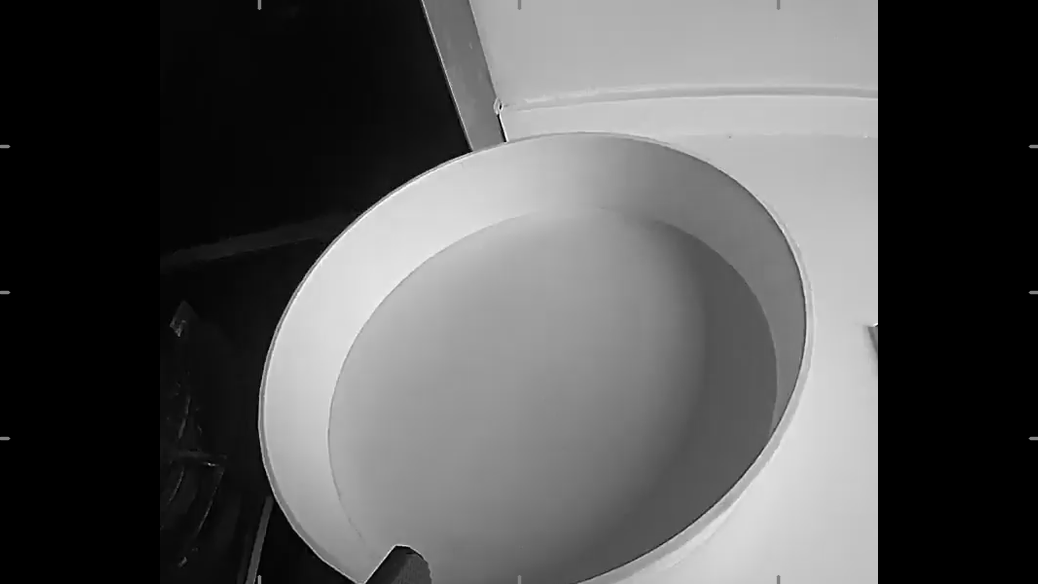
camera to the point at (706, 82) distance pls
45.3 centimeters

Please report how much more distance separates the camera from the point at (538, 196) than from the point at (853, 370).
10.6 centimeters

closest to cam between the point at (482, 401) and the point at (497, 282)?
the point at (482, 401)

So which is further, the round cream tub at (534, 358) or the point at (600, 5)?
the point at (600, 5)

